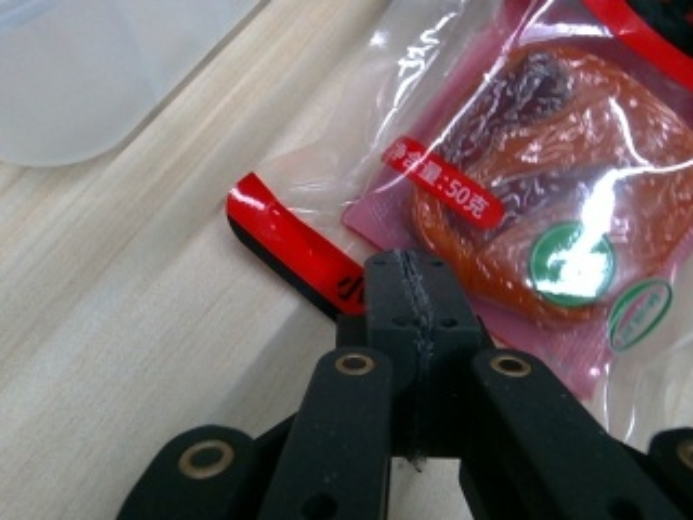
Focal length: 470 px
> depth from camera for the packet near [553, 206]
(Unit: centimetres) Just the number.
8.3
> Is it the case that the spot at pixel [624, 213] is closer to the camera than the spot at pixel [672, 96]?
Yes.
> Which is the more faraway one, the spot at pixel [455, 315] or the spot at pixel [53, 141]?
spot at pixel [53, 141]
> In terms of distance to the camera, which is greater: the spot at pixel [269, 317] or the container near [33, 74]?
spot at pixel [269, 317]
> So how far away from us is the spot at pixel [416, 40] in this picture? (Unit: centimetres) Just the number.
14.3
